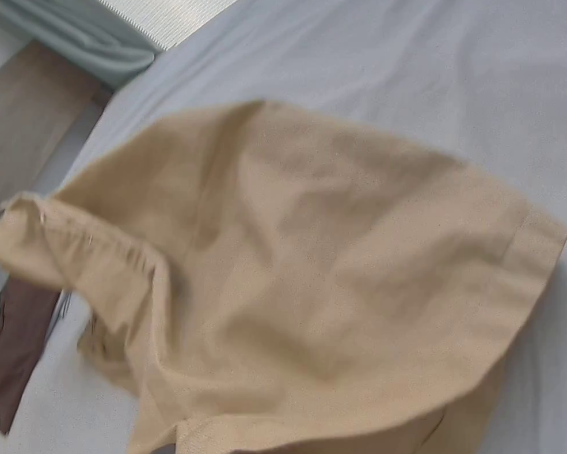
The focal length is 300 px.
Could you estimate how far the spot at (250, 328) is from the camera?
Seen from the camera, the spot at (250, 328) lies at a depth of 12.5 centimetres.

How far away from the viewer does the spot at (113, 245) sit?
By my estimate, the spot at (113, 245) is 21.7 centimetres from the camera.

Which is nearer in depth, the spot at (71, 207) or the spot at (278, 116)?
Of the two, the spot at (71, 207) and the spot at (278, 116), the one nearest the camera is the spot at (278, 116).

